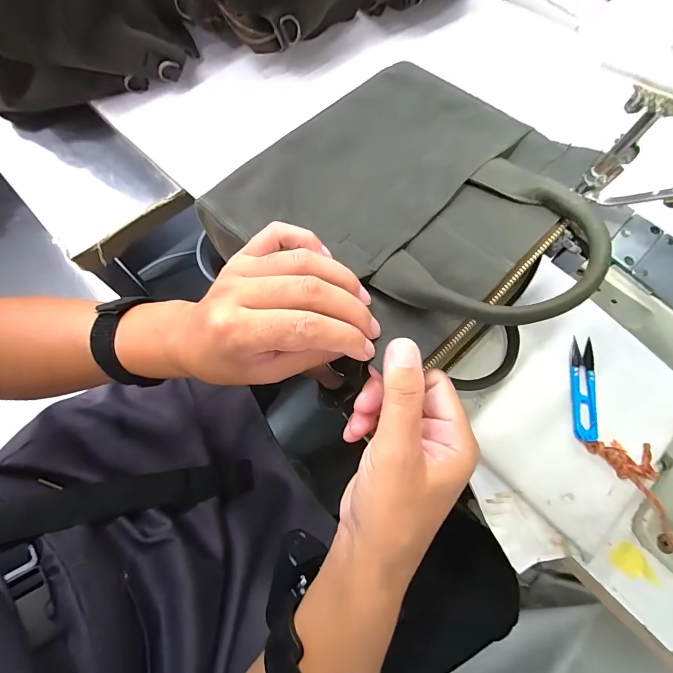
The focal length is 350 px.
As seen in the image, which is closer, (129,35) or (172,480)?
(172,480)

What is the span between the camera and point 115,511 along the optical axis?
33.0 centimetres

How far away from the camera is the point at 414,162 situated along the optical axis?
0.885 ft

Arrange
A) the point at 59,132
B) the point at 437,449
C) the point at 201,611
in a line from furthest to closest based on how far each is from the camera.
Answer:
the point at 59,132
the point at 201,611
the point at 437,449

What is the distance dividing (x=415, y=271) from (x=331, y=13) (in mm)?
476

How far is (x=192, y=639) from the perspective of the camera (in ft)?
1.07

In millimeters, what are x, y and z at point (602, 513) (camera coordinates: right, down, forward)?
(226, 151, 301)

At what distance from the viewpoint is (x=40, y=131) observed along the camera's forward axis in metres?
0.45

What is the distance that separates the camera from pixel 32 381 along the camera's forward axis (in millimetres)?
293

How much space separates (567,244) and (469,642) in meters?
0.48

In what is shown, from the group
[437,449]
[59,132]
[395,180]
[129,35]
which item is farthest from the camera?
[59,132]

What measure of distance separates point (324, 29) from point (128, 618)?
73.2 centimetres

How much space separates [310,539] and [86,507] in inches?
8.16

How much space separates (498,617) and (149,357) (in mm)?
520

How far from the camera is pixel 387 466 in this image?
0.611ft

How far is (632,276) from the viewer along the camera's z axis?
0.23 m

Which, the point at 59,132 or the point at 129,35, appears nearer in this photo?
the point at 129,35

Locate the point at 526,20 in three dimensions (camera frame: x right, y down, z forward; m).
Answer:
(0.316, -0.526, 0.588)

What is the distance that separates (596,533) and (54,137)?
73.8cm

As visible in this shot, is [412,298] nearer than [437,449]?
No

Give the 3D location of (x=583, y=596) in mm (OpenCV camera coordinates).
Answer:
(350, 368, 502)

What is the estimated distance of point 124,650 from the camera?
0.31m

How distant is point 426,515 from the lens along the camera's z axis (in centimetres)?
19.0
